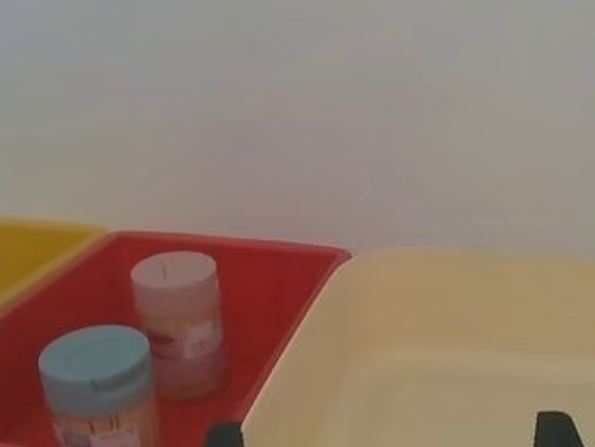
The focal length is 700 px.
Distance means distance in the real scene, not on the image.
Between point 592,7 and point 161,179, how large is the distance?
1.118ft

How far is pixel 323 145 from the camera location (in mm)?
526

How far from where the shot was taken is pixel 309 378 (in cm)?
36.5

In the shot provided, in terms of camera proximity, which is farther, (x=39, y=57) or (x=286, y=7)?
(x=39, y=57)

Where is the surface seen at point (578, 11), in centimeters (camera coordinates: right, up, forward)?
(18.1, 13.7, 44.6)

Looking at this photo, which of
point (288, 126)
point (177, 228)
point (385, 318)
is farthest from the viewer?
point (177, 228)

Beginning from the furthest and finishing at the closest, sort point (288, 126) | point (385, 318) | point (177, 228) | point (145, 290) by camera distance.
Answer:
point (177, 228) > point (288, 126) > point (385, 318) > point (145, 290)

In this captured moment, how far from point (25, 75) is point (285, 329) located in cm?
29.1

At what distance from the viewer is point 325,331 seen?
0.40 metres

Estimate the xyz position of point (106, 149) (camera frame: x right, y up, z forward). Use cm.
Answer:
(-15.1, 5.8, 57.9)

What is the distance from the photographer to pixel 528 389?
0.43 m

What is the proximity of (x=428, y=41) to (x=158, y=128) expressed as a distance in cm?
21.8

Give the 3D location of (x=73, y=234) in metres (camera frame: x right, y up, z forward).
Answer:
(-0.162, -0.009, 0.521)

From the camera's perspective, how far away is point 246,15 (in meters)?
0.51

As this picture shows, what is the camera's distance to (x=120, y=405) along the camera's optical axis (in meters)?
0.32

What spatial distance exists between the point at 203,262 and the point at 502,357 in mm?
206

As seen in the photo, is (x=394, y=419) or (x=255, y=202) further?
(x=255, y=202)

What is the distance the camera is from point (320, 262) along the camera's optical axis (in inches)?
18.46

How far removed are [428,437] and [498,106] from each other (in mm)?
233

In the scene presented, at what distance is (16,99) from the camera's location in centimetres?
58.7

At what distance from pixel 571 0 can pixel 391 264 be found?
20.5 centimetres

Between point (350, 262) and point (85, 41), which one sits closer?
point (350, 262)

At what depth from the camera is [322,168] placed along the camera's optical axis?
0.53 metres
